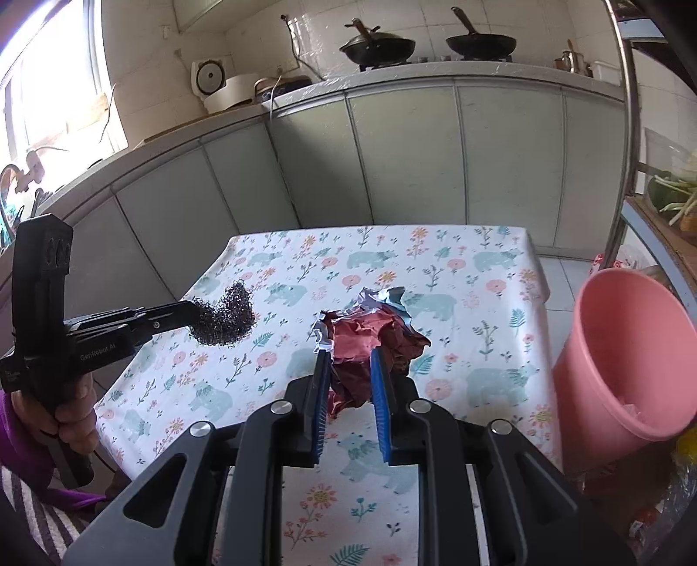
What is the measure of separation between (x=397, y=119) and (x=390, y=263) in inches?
29.00

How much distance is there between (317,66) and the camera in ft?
3.844

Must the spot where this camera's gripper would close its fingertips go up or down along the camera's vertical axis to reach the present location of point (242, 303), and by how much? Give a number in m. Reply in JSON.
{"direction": "up", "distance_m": 0.024}

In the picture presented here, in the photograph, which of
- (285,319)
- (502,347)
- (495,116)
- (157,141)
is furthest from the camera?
(495,116)

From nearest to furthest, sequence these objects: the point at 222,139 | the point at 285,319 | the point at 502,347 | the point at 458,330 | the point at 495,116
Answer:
the point at 502,347 < the point at 458,330 < the point at 285,319 < the point at 495,116 < the point at 222,139

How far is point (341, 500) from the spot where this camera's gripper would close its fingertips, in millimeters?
113

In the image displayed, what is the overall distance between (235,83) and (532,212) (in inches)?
57.96

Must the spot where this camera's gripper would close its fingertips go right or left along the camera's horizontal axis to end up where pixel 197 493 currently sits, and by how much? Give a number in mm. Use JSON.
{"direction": "left", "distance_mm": 38}

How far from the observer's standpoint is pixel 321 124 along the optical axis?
2.961ft

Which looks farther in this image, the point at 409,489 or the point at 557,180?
the point at 557,180

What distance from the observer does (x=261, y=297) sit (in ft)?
1.147

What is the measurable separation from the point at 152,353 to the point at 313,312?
0.834 feet

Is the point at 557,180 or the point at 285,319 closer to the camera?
the point at 285,319

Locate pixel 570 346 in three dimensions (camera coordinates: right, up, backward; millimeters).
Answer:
(218, -57, -193)

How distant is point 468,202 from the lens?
916 mm

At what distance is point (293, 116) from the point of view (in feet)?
2.976

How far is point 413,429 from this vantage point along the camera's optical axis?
0.072 m

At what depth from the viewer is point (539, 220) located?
0.832 metres

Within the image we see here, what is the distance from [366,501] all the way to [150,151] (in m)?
0.878

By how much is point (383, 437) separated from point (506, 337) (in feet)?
0.646

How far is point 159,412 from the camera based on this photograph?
224 millimetres

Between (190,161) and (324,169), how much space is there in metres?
0.547

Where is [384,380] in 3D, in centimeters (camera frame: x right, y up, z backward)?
(1.3, -3.4, -9.4)

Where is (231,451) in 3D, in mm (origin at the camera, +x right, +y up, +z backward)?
(-35, -48, -63)

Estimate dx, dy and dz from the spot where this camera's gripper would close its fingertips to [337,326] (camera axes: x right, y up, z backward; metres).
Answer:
(-0.008, 0.015, -0.017)

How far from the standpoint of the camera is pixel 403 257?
34.3cm

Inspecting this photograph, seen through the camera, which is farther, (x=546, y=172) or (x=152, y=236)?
(x=546, y=172)
